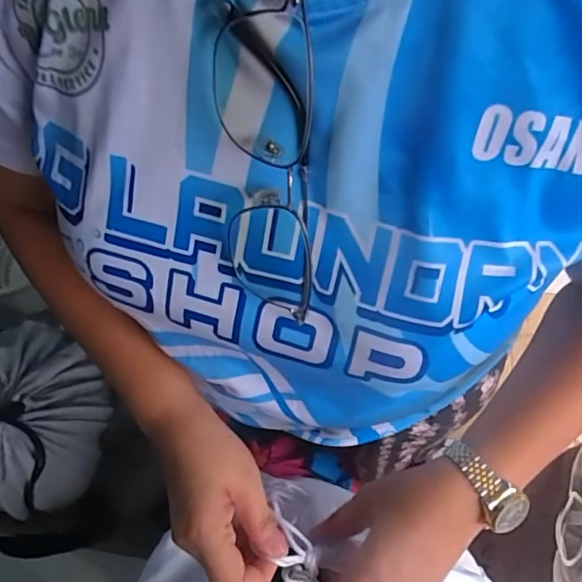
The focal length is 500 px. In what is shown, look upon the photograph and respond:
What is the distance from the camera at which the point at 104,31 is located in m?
0.216

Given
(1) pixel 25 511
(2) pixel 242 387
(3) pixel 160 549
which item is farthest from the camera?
(1) pixel 25 511

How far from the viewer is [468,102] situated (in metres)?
0.192

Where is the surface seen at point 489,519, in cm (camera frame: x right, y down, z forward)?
(12.8, 14.8, 31.4)

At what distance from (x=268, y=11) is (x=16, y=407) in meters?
0.634

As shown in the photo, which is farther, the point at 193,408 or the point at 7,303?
the point at 7,303

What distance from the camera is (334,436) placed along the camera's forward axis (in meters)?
0.455

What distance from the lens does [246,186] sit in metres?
0.234

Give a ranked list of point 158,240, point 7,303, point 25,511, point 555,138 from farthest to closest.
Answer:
1. point 7,303
2. point 25,511
3. point 158,240
4. point 555,138

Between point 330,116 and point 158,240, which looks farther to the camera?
point 158,240

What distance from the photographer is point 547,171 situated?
8.19 inches

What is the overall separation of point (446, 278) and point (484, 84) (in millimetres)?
81

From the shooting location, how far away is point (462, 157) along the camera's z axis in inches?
7.93

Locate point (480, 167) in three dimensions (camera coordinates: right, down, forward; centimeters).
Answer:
(7.8, -5.1, 20.4)

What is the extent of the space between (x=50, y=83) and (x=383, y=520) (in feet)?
1.025

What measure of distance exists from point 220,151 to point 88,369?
0.610m

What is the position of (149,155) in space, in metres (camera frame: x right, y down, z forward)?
(-0.065, -0.063, 0.238)

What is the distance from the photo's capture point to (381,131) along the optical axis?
204 millimetres

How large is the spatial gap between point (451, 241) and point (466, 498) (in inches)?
7.39

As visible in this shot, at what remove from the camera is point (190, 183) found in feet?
0.790

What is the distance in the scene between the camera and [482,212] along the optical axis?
213mm

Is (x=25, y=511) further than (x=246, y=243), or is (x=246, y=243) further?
(x=25, y=511)

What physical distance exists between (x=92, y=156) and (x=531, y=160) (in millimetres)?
199
